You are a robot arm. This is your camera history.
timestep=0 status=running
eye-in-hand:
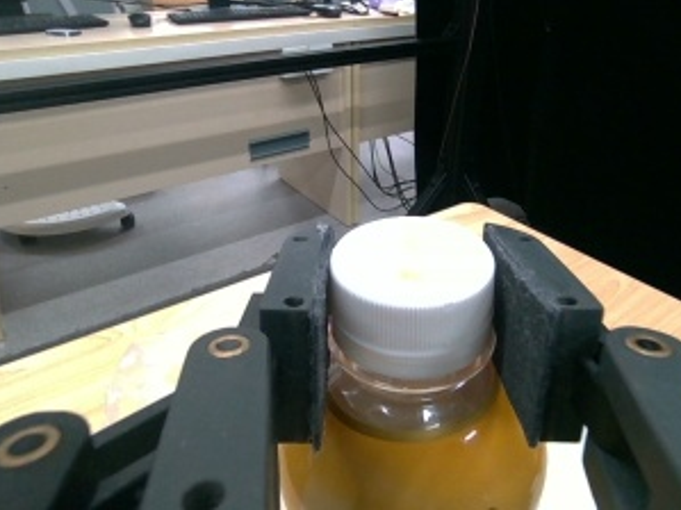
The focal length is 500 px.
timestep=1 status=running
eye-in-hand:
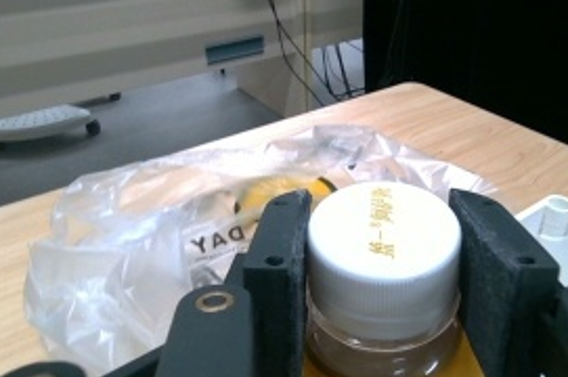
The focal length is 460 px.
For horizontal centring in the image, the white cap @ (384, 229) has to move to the left.
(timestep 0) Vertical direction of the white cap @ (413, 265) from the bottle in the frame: up
